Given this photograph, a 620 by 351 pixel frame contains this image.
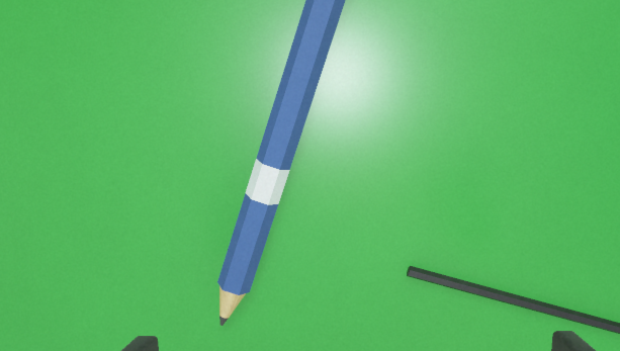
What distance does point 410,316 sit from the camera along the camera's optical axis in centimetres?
15.2

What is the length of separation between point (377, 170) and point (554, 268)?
0.055 m

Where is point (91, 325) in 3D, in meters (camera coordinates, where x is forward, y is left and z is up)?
(0.158, 0.059, -0.041)

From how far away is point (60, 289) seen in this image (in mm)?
157

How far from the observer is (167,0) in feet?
0.461

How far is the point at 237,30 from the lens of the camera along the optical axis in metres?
0.141

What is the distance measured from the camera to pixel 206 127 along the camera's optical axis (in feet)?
0.478

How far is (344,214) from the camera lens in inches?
5.82

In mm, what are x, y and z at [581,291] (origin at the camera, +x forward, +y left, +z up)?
(148, -73, -31)

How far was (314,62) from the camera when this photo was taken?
0.436 ft

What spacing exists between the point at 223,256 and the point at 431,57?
74 millimetres

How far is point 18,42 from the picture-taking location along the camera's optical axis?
0.145 m

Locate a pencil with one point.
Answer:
[284,127]
